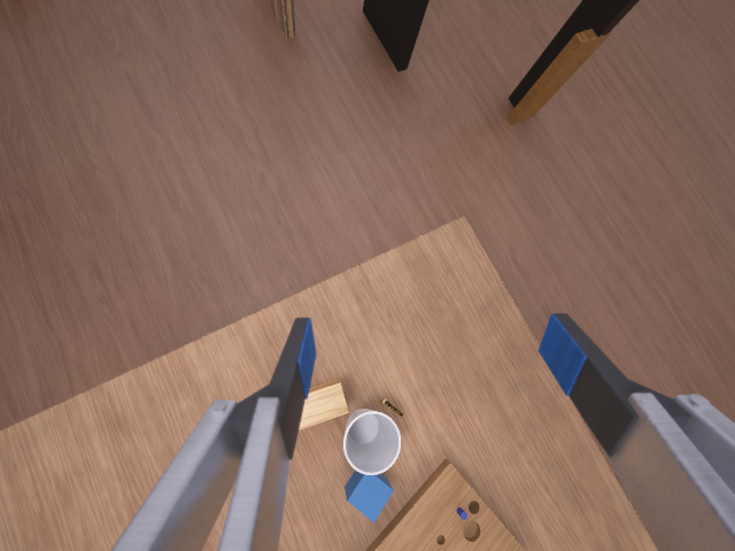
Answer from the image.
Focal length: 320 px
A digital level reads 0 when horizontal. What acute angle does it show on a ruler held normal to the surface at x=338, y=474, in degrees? 90
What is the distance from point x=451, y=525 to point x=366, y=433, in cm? 18.3
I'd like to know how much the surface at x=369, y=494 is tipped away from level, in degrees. 0
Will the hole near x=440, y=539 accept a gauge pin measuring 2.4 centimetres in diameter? no
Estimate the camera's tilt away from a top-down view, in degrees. 16
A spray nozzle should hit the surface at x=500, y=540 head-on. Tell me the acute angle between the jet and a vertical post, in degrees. 0
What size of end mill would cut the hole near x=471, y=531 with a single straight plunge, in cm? 2.8
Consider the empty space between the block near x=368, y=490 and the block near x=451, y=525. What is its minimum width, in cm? 4.0
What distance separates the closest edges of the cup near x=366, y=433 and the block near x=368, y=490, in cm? 1.3
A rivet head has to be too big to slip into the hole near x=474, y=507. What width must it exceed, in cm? 1.8
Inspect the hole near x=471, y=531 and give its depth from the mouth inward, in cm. 1.0
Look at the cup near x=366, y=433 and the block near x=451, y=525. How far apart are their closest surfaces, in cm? 10.0
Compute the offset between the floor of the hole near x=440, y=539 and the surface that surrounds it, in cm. 1.0
